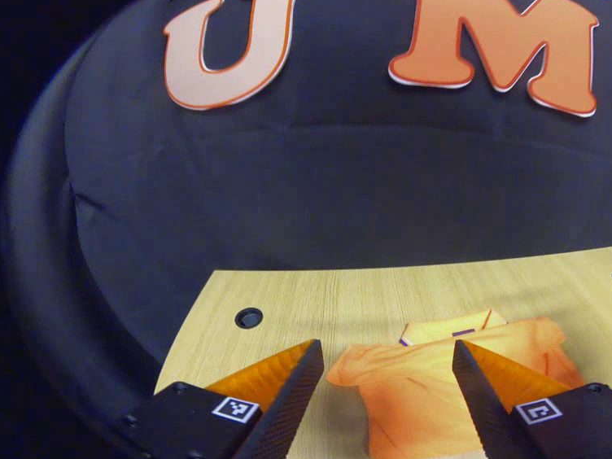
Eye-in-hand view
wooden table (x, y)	(323,302)
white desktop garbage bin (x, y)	No white desktop garbage bin in this image.
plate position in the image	No plate visible.
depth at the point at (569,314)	267 millimeters.
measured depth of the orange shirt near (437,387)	260 millimeters.
